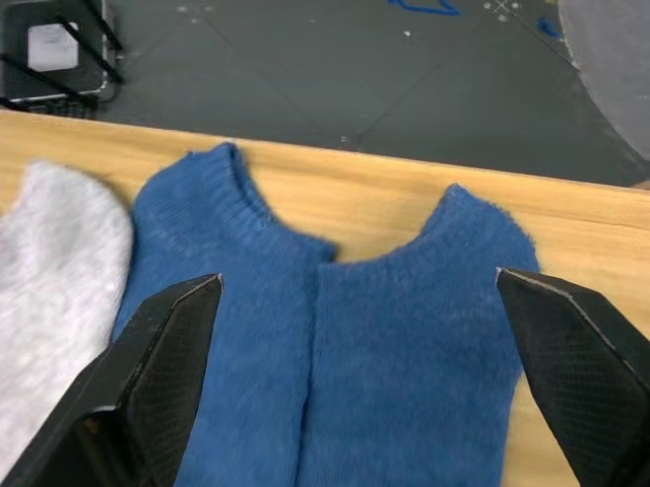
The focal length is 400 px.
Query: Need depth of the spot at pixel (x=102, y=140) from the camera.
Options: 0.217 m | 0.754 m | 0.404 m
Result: 0.217 m
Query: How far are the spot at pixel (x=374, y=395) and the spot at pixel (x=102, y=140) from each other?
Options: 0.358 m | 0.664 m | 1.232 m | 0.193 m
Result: 0.193 m
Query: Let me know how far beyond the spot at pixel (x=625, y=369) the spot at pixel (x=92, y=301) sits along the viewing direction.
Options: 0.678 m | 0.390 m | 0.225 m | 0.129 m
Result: 0.129 m
